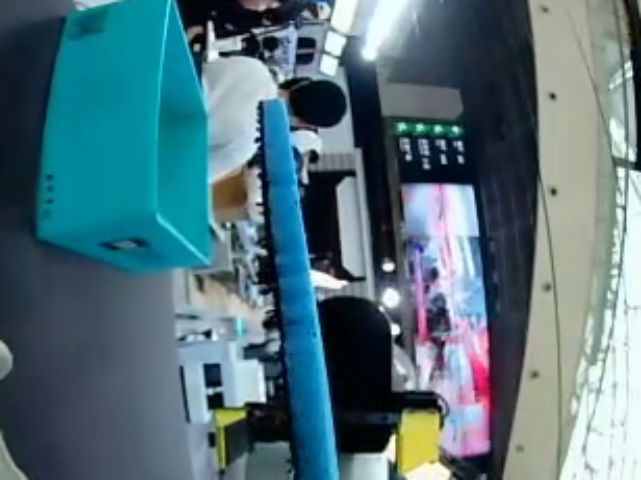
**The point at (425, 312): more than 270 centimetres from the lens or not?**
Yes

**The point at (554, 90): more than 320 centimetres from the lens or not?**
Yes

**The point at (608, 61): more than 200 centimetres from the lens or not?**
Yes

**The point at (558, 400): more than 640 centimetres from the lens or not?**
No

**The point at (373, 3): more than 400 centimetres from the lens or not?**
Yes

